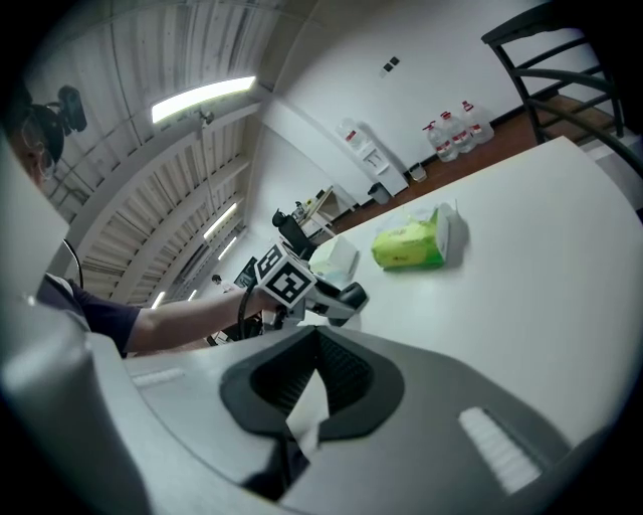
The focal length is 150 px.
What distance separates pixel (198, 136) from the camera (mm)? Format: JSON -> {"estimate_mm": 1368}
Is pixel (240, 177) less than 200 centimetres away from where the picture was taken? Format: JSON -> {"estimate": false}
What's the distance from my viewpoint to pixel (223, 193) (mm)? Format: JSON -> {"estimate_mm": 3621}
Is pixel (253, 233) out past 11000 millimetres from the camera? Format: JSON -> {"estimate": false}
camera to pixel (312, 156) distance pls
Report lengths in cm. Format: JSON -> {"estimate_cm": 239.3}
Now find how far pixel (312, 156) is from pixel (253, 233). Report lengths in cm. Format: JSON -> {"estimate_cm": 352.3}
